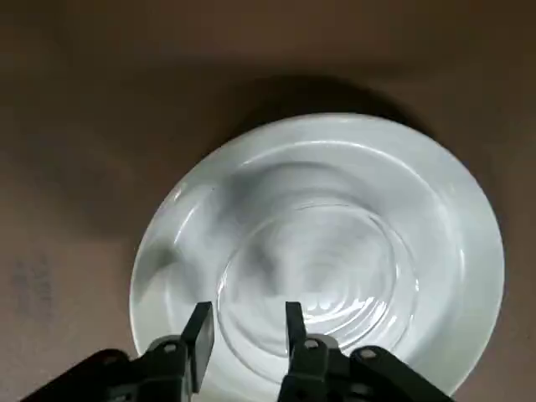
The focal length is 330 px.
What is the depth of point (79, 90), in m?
0.141
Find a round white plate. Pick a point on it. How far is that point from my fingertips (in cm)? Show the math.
Where the fingertips would meet: pixel (251, 316), depth ≈ 15.6 cm
Round white plate: pixel (345, 215), depth ≈ 16.4 cm
Forward = object depth - fingertip depth = 16.4 - 15.6 = 0.8 cm
Right of the fingertips ≈ 4.7 cm
Down from the fingertips ≈ -4.8 cm
Straight-line distance = sqrt(forward^2 + right^2 + down^2) = sqrt(0.8^2 + 4.7^2 + (-4.8)^2) = 6.8 cm
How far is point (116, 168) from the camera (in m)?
0.150
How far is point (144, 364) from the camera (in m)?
0.099
